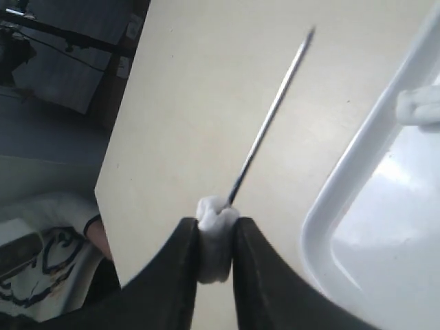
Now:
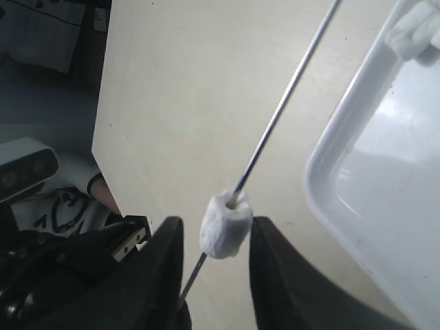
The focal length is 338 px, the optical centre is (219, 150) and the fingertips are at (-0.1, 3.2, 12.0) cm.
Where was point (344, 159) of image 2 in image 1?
[340, 219]
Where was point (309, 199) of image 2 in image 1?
[302, 257]
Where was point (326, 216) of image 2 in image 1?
[317, 276]
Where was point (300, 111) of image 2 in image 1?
[300, 167]
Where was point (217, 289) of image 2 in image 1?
out of view
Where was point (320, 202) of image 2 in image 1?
[314, 263]
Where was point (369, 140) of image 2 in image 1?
[367, 201]
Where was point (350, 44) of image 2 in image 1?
[353, 107]
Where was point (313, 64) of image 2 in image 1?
[315, 123]
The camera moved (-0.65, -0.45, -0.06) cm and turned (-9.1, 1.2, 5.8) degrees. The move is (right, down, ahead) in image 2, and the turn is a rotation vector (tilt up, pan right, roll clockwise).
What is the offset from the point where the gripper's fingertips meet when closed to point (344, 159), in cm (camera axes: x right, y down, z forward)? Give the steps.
In image 1: (340, 219)
Lens distortion: small
Without the rotation = (340, 219) rotated by (9.1, -1.2, -5.8) degrees = (334, 152)
Shift in x = 334 − 344 = -10 px
Pixels from centre = 334 − 219 = 115 px
Depth = (focal length × move right − pixels from centre × move ahead) / shift = (338 × (-0.65) − 115 × (-0.06)) / (-10) = (-219.7 − (-6.9)) / (-10) = -212.8 / (-10) = 21.3 cm
Right of the camera = (x − centre x) × depth / focal length = (344 − 219) × 21.3 / 338 = 7.9 cm
Down from the camera = (y − centre y) × depth / focal length = (159 − 150) × 21.3 / 338 = 0.6 cm
From the fingertips = (right, down, depth) − fingertips = (7.9, 0.6, 21.3) − (-0.1, 3.2, 12.0) = (8.0, -2.6, 9.3) cm
Between the fingers? no
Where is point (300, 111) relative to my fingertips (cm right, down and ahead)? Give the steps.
In image 1: (300, 167)
Lens distortion: small
Without the rotation = (300, 167) rotated by (9.1, -1.2, -5.8) degrees = (292, 105)
Shift in x = 292 − 300 = -8 px, too small to triangulate
Depth ≈ 25.1 cm
Right of the camera = (x − centre x) × depth / focal length = (300 − 219) × 25.1 / 338 = 6.0 cm
Down from the camera = (y − centre y) × depth / focal length = (111 − 150) × 25.1 / 338 = -2.9 cm
From the fingertips = (right, down, depth) − fingertips = (6.0, -2.9, 25.1) − (-0.1, 3.2, 12.0) = (6.1, -6.1, 13.1) cm
Between the fingers? no
